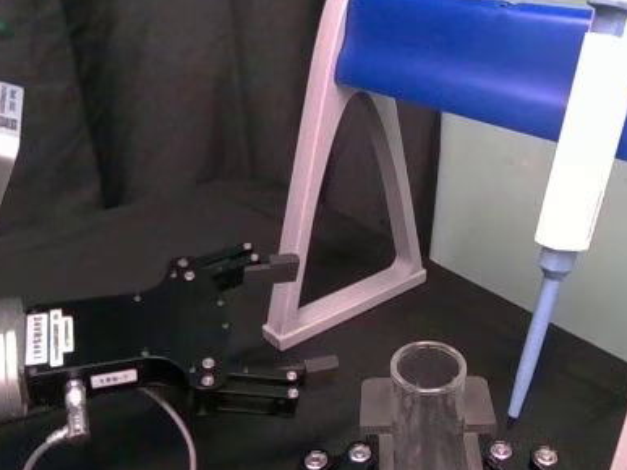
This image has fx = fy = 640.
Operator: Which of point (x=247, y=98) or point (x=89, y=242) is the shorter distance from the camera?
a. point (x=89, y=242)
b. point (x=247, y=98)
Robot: a. point (x=89, y=242)
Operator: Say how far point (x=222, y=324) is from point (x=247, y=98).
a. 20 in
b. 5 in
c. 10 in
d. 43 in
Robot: a. 20 in
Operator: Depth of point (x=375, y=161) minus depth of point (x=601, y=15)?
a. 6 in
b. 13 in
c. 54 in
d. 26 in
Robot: d. 26 in
